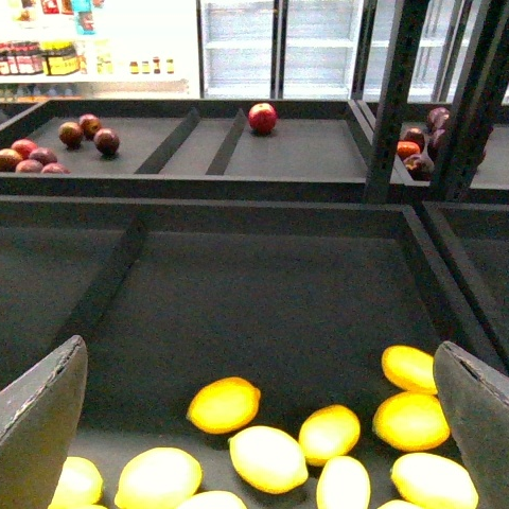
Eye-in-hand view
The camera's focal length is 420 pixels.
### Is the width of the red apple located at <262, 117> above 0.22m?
no

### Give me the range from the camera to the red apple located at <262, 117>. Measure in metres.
1.47

